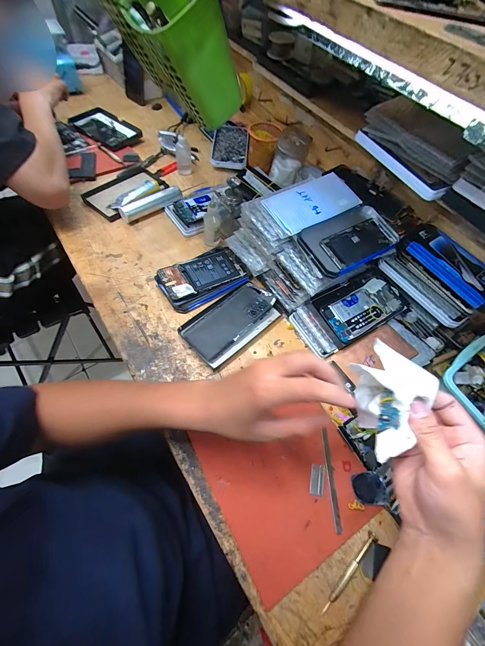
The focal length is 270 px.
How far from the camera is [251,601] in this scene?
0.315 m

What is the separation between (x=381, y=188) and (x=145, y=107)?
72.3 centimetres

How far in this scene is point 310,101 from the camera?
0.530 metres

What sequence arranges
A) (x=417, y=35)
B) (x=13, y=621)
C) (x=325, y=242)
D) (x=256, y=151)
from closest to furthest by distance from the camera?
1. (x=417, y=35)
2. (x=13, y=621)
3. (x=325, y=242)
4. (x=256, y=151)

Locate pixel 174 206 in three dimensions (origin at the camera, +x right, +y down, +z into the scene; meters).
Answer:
(-0.148, -0.253, 0.595)

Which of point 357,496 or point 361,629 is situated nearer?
point 361,629

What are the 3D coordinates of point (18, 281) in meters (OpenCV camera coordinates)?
(-0.484, -0.090, 0.590)

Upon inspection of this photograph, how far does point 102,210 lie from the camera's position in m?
0.585

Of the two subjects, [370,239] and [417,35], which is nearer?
[417,35]

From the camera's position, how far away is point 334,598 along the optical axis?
12.84 inches

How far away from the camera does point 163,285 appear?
0.488m

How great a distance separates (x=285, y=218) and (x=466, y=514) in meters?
0.403

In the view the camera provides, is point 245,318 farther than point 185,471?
Yes

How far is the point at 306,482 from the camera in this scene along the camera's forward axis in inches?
15.04

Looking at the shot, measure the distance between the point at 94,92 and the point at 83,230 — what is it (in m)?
0.517

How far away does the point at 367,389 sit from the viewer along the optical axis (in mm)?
312

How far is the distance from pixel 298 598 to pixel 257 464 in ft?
0.482

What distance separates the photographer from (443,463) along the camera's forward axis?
23.1 centimetres

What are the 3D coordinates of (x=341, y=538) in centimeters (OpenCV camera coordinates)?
(12.8, 27.9, 35.5)

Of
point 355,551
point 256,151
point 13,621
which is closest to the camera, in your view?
point 13,621

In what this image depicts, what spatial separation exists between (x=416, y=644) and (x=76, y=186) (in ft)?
2.744

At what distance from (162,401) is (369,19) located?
349mm

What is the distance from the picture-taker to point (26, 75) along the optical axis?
0.715m
